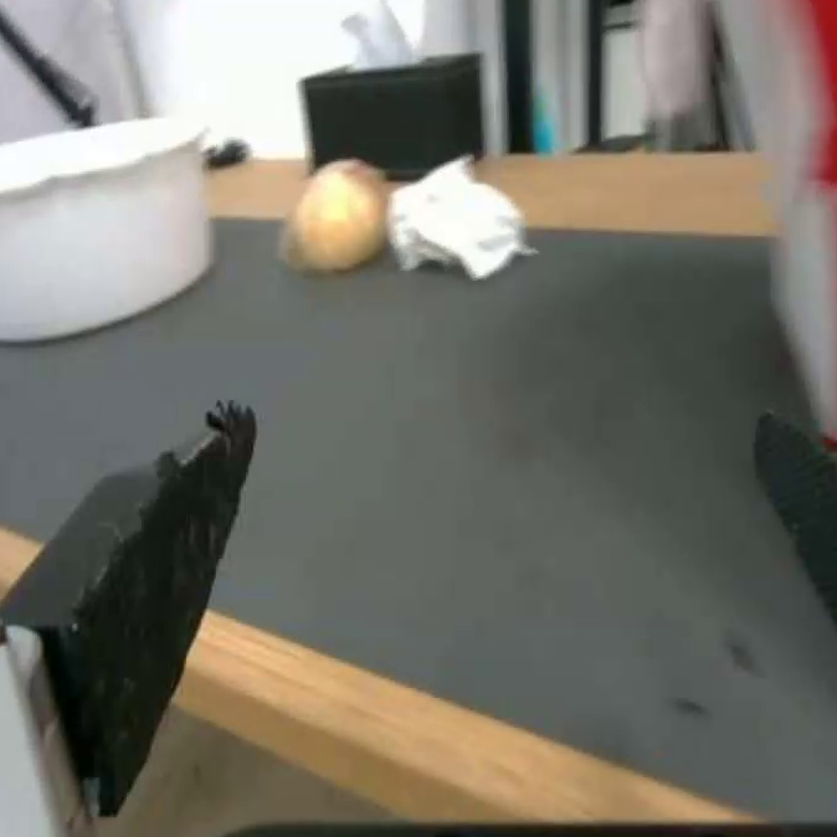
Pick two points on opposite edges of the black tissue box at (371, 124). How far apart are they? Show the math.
Actual size ~ 21.5 cm
Edges: (309, 132), (481, 111)
Apparent size = sqrt((481 - 309)**2 + (132 - 111)**2) = 173 px
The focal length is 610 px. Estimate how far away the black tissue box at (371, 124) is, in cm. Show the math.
Distance = focal length * actual size / apparent size = 610 * 21.5 / 173 = 75.8 cm
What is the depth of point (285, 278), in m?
0.524
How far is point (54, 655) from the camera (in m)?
0.073
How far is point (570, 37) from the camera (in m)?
1.347
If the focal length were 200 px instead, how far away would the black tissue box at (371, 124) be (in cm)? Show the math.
Distance = focal length * actual size / apparent size = 200 * 21.5 / 173 = 24.9 cm
